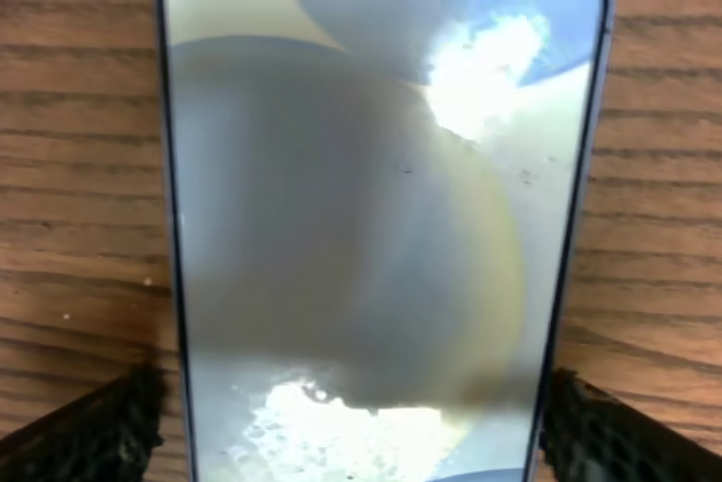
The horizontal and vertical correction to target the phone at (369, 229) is 3 millimeters to the right and 38 millimeters up.
